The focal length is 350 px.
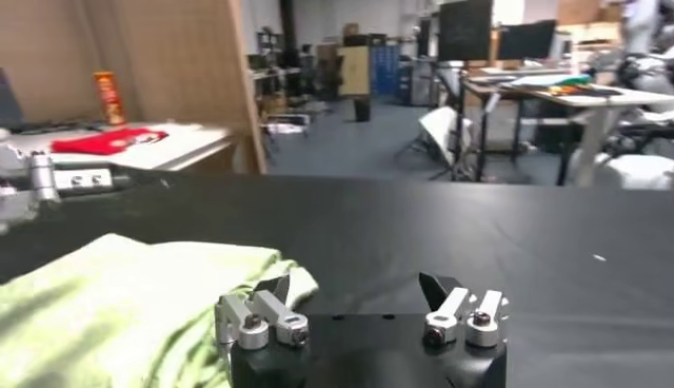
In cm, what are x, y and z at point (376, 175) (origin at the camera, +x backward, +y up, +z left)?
(-306.1, 21.0, -32.9)

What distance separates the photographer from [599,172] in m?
2.337

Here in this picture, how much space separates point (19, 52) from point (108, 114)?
30.41 inches

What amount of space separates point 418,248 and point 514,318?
0.138 metres

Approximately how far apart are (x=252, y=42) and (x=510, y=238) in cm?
729.1

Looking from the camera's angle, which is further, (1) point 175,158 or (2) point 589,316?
(1) point 175,158

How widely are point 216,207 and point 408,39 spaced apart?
25.691 ft

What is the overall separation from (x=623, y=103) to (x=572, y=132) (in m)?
0.850

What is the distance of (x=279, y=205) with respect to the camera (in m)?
0.564

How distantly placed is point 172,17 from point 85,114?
0.838m

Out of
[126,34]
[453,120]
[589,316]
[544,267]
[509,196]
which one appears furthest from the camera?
[453,120]

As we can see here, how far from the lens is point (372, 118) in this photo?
5.526 metres

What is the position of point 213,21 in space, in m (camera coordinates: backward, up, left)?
(-1.420, 0.733, 0.520)

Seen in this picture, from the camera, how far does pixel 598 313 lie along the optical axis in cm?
30.6

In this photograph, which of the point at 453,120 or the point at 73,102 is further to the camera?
the point at 453,120

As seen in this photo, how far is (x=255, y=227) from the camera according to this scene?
500mm

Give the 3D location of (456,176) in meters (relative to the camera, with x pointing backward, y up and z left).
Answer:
(-2.434, 0.160, -0.825)

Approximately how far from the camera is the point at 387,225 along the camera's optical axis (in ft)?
1.575

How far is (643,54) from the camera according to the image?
2030mm

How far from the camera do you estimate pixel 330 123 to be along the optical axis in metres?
5.275

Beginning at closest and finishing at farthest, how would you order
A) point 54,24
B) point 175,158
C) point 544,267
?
point 544,267, point 175,158, point 54,24

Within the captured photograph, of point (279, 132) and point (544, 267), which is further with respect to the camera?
point (279, 132)

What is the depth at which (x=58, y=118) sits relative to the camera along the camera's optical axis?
1792mm
